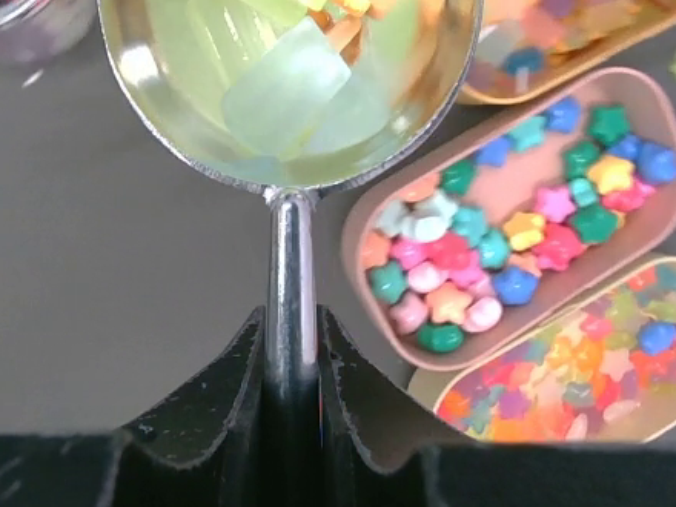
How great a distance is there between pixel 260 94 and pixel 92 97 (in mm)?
214

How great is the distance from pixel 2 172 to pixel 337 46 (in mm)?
238

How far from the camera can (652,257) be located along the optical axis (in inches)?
13.41

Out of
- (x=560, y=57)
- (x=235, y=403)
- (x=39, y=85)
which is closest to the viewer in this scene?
(x=235, y=403)

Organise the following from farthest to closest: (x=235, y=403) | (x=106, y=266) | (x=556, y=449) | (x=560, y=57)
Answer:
(x=560, y=57) > (x=106, y=266) > (x=235, y=403) > (x=556, y=449)

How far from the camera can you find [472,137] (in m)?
0.309

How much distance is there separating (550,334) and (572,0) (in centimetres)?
18.6

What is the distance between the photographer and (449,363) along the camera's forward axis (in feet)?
1.029

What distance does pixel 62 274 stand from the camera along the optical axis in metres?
0.294

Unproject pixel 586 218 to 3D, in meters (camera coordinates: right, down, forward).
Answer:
(0.135, -0.019, 0.333)

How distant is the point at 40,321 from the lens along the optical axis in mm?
296

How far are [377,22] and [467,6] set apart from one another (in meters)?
0.015

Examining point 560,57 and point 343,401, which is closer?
point 343,401

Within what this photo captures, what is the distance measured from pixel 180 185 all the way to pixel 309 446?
22.8 cm

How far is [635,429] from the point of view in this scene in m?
0.364

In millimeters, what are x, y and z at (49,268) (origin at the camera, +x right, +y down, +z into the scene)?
(-143, 7, 292)

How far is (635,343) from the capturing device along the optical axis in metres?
0.372

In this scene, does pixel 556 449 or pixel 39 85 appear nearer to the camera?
pixel 556 449

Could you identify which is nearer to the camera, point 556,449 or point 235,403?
point 556,449

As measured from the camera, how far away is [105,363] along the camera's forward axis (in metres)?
0.308

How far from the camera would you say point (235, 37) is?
0.101 metres

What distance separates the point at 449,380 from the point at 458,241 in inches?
2.83

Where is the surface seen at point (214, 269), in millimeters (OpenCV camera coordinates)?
(-65, 8, 314)
